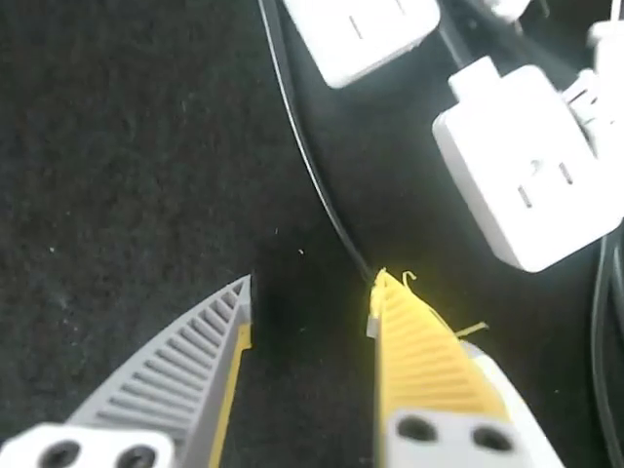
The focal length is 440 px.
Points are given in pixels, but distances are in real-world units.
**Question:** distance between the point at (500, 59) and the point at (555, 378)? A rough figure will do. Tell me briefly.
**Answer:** Looks like 10 centimeters.

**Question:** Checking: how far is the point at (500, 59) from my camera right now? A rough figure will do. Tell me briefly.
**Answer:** Its depth is about 12 centimeters.

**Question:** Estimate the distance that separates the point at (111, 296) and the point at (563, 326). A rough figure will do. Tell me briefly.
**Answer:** roughly 14 centimeters

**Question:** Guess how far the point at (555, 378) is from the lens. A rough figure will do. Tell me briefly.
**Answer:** I'd say 14 centimeters.

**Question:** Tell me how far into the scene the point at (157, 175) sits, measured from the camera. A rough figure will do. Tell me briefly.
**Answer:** It's 12 centimeters away.

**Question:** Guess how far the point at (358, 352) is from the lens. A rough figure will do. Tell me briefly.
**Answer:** That's 13 centimeters.

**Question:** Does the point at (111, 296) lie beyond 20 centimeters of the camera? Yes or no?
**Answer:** No.

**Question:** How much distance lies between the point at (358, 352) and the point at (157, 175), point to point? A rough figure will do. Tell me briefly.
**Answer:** Best guess: 8 centimeters.

